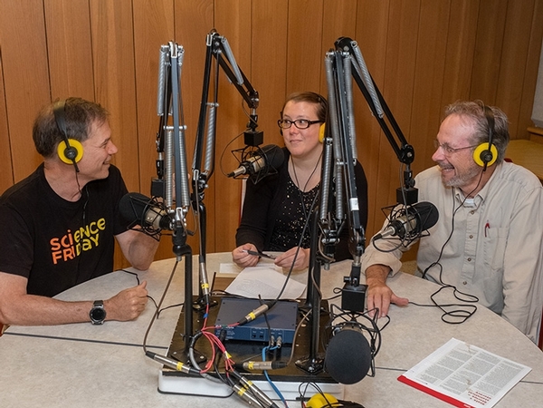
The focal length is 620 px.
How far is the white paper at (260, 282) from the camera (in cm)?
208.2
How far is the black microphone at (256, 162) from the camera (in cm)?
199.3
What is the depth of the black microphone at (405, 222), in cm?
167.7
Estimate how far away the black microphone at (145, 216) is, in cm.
166.6
